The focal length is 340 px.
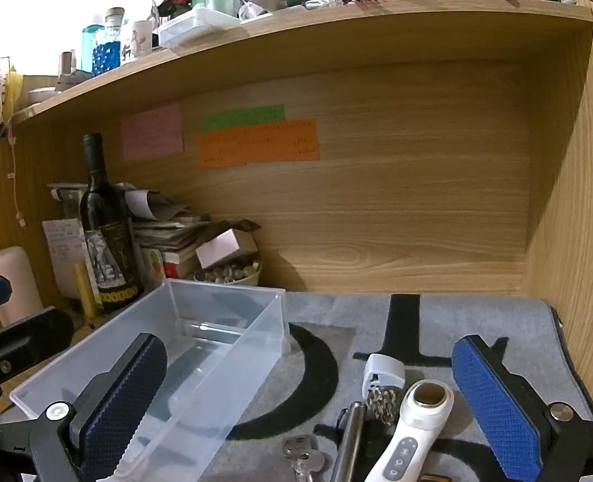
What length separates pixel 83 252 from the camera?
484 millimetres

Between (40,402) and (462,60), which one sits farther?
(462,60)

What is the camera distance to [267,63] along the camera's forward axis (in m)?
0.37

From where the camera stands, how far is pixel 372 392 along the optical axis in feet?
0.90

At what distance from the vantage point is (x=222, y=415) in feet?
0.83

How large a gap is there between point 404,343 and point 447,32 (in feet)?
1.12

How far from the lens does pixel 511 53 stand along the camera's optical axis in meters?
0.32

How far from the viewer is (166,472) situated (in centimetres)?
18.0

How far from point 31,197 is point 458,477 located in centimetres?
69.0

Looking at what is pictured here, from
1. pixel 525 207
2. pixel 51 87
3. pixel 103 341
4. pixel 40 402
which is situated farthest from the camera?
pixel 51 87

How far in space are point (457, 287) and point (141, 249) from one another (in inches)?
19.61

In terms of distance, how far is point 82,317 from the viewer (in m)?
0.51

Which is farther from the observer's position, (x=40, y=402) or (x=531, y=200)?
(x=531, y=200)

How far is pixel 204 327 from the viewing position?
0.42 metres

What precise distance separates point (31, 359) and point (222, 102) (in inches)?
19.75

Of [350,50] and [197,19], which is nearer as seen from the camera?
[197,19]

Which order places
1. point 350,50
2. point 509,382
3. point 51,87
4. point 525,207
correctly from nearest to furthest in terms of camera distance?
point 509,382 → point 350,50 → point 525,207 → point 51,87

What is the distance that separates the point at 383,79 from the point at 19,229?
0.63 m

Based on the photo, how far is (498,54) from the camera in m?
0.33

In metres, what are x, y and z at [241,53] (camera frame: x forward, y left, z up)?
(0.318, 0.059, 0.195)

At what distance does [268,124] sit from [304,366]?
354 mm

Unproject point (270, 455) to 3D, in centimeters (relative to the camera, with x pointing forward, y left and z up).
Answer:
(23.9, 2.2, -17.3)

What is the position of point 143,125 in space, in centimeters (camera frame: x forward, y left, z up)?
(57.3, 28.7, 21.5)
